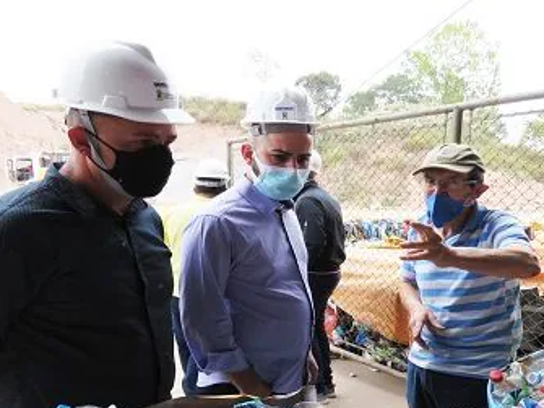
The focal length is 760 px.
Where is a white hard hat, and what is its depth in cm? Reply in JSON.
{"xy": [120, 85], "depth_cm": 156.0}
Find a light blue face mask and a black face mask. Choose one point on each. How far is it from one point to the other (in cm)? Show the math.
Light blue face mask: pixel (280, 181), depth ~ 212.2 cm
Black face mask: pixel (140, 169), depth ~ 166.5 cm
Gap in the image plane ~ 28.7 cm
Depth gap = 212.2 - 166.5 = 45.7 cm
Total distance = sqrt(gap in the image plane**2 + depth gap**2) = sqrt(28.7**2 + 45.7**2) = 54.0 cm
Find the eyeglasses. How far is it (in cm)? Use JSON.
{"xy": [450, 182], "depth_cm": 208.6}
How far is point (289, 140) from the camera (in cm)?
210.2
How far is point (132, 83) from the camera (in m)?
1.563
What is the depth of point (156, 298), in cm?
170.7
